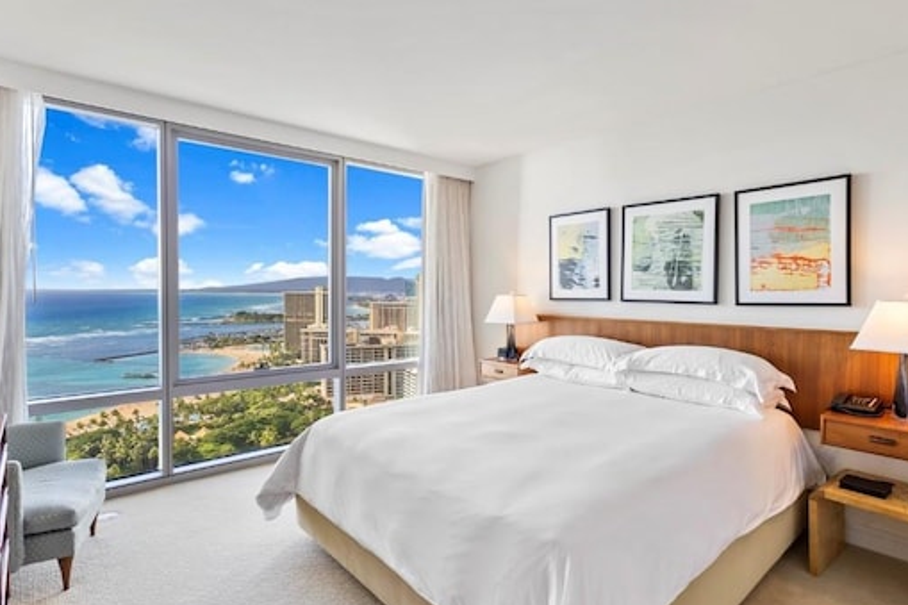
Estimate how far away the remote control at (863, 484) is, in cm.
236.9
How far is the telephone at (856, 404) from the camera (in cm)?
253.5
